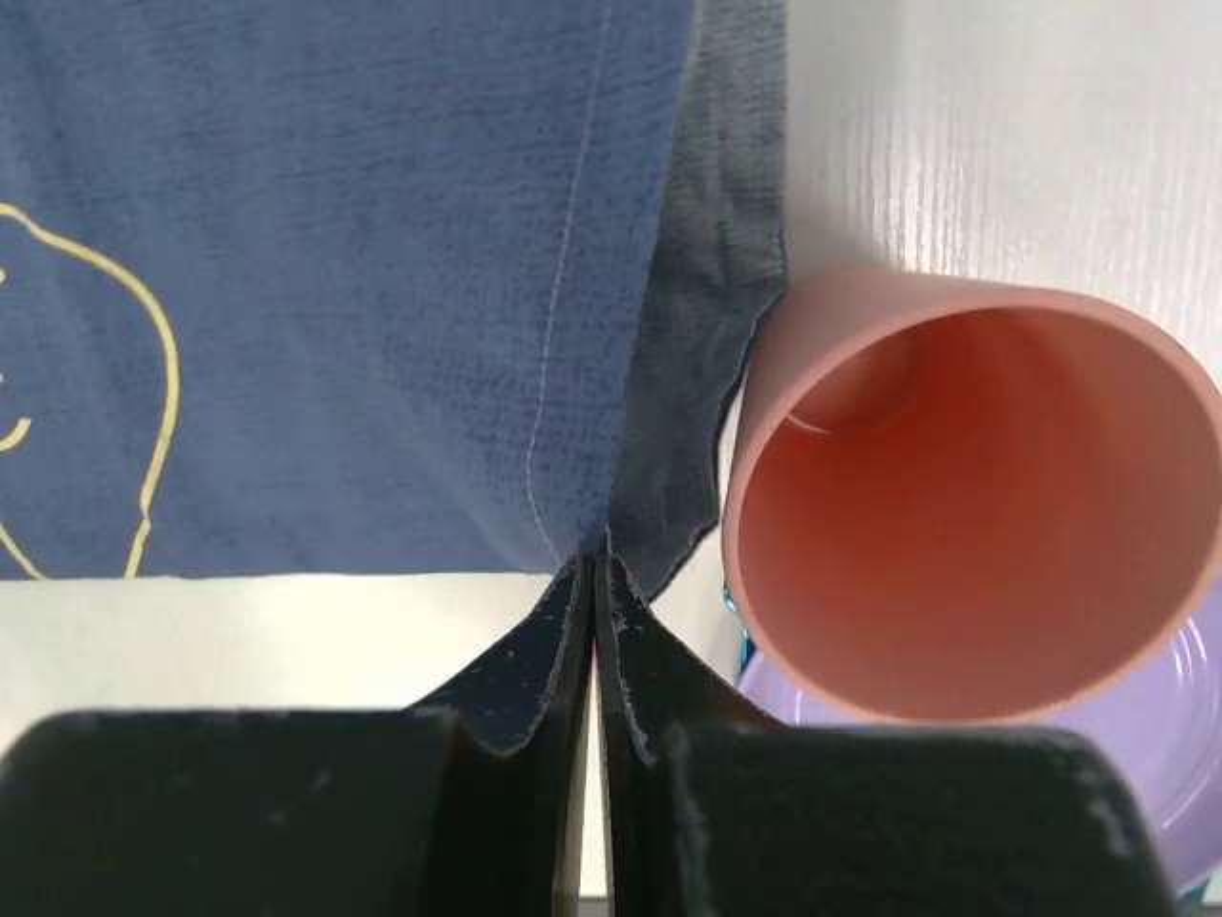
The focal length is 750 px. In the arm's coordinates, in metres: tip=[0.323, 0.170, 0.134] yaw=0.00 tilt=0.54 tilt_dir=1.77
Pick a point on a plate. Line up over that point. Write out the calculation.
Plate: at (1156, 725)
Spot straight below the gripper: (625, 447)
Offset right in the image ≈ 0.208 m
Offset up in the image ≈ -0.125 m
Image right, in the arm's axes = (cos(yaw), sin(yaw)) = (cos(0.00), sin(0.00)) = (1.000, 0.000)
Image up, in the arm's axes = (-sin(yaw), cos(yaw)) = (0.000, 1.000)
Move = offset right × image right + offset up × image up = 0.208 × (1.000, 0.000) + (-0.125) × (0.000, 1.000) = (0.208, -0.125) m
New position = tip + move = (0.323, 0.170) + (0.208, -0.125) = (0.531, 0.045) m
Distance to move = √(0.208² + (-0.125)²) = 0.243 m
Lined up before moving (within 0.02 m)? 0.243 ≥ 0.02, so no
